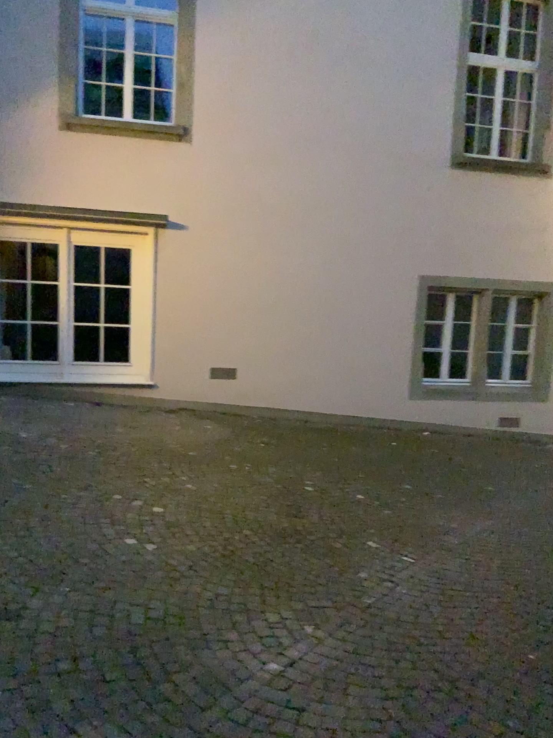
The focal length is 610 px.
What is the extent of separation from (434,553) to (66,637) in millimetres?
2372

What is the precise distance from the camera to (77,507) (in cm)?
390

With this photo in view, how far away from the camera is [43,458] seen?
15.4ft

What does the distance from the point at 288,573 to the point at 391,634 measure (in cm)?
74

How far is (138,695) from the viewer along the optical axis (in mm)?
2291

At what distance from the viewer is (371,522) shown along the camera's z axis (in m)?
4.47

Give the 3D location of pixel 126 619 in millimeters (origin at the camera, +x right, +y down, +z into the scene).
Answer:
(-668, 1163, 2752)

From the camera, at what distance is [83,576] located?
3.07m

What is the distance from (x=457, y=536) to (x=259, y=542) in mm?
1477

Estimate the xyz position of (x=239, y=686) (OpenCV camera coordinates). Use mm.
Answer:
(-143, 1278, 2408)

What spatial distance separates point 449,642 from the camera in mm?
2824

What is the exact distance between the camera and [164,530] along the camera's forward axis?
3.75 m

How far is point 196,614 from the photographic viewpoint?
288 centimetres

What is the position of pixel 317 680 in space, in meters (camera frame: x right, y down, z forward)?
(0.17, 1.30, 2.49)

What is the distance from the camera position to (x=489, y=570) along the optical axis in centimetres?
372
